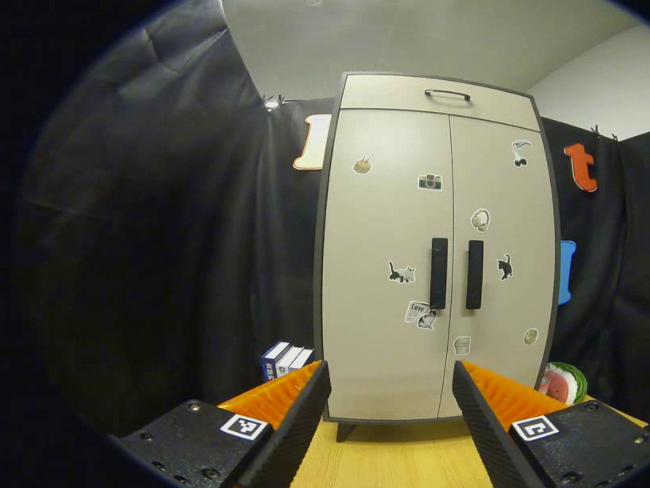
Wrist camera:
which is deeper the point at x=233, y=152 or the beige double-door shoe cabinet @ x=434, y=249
point at x=233, y=152
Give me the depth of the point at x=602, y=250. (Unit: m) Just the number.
0.524
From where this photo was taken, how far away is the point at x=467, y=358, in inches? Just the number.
16.4
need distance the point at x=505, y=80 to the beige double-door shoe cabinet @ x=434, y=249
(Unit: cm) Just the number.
237.7
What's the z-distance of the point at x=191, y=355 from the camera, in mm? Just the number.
610
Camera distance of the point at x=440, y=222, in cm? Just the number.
45.1
